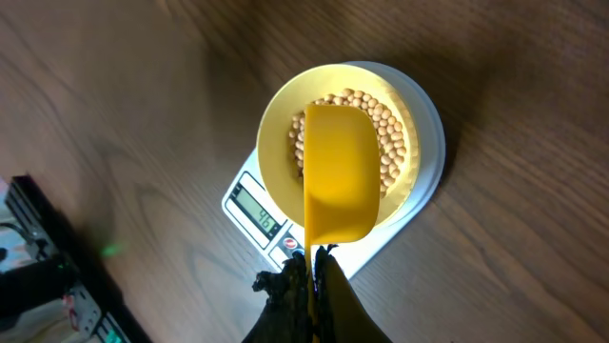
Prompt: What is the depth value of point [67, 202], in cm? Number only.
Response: 49.4

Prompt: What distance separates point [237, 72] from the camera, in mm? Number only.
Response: 339

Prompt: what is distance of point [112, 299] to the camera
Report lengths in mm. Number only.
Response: 459

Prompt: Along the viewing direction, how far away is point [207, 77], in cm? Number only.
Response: 35.6

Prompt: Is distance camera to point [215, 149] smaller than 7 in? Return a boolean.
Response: false

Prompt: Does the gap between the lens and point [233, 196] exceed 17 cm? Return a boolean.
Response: true

